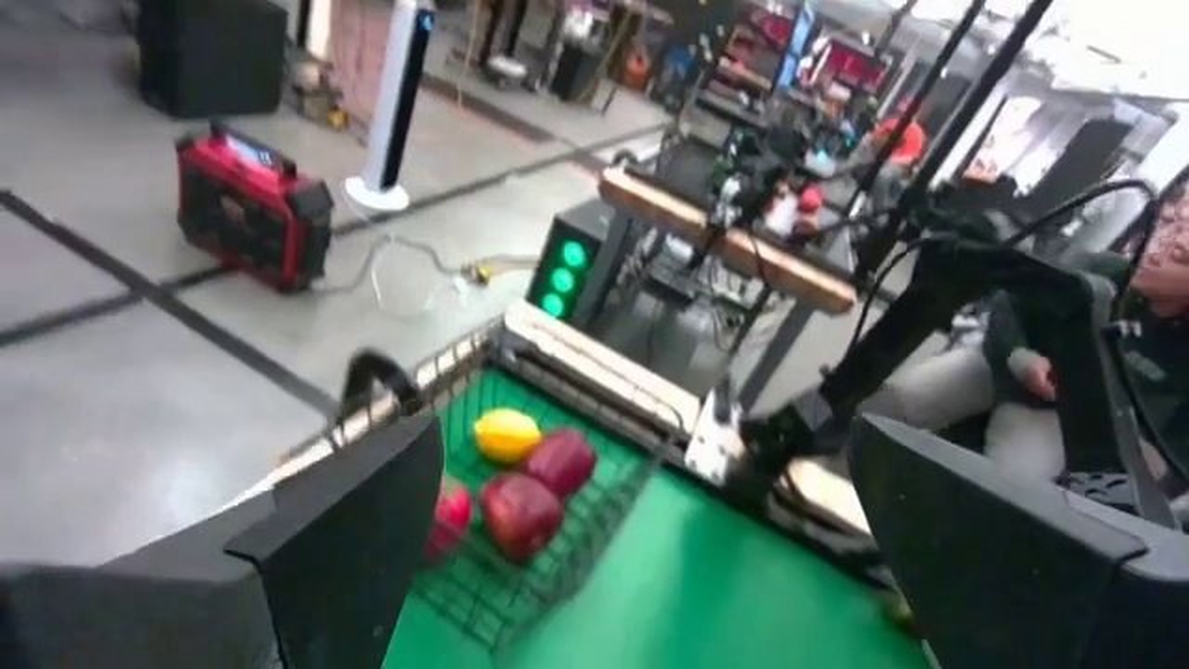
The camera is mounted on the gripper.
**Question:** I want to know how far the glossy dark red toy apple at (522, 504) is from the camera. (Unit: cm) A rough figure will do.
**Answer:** 53 centimeters from the camera.

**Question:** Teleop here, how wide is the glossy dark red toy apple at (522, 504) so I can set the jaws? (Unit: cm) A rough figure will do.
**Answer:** Around 7 centimeters across.

